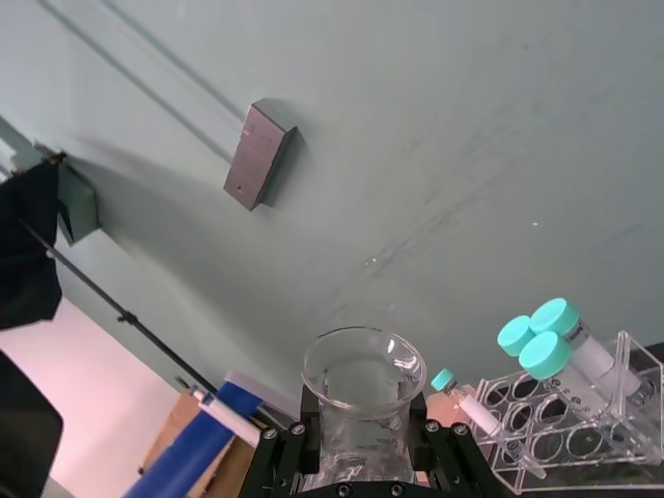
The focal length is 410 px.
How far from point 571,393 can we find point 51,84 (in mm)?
1459

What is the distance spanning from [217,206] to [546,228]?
2.642ft

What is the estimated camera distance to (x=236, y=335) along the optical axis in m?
1.576

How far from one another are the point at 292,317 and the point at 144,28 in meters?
0.841

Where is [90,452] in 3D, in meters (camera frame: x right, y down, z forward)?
(-1.283, 1.083, 2.157)

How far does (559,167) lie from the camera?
59.5 cm

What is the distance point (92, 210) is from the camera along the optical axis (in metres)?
1.520

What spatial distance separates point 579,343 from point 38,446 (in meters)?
1.415

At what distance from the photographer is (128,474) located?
2.179m

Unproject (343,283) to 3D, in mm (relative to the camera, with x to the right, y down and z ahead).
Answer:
(31, 85, 1030)

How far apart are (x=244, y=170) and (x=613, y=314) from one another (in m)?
0.774

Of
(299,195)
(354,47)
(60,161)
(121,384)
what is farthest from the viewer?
(121,384)

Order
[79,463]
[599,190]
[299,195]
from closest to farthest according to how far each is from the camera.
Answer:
[599,190], [299,195], [79,463]

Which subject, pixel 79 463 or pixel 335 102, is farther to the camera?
pixel 79 463

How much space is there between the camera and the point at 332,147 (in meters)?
0.792

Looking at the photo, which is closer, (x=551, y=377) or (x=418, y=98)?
(x=551, y=377)

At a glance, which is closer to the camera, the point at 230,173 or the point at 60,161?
the point at 230,173

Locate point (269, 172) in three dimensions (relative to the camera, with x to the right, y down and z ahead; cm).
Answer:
(-13.5, -16.8, 88.8)

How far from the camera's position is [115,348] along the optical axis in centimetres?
240.5

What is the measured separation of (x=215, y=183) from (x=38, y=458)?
0.922m

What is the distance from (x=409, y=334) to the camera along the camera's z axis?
101.8 cm

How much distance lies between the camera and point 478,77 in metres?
0.581

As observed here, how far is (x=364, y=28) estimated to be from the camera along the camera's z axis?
0.624 meters
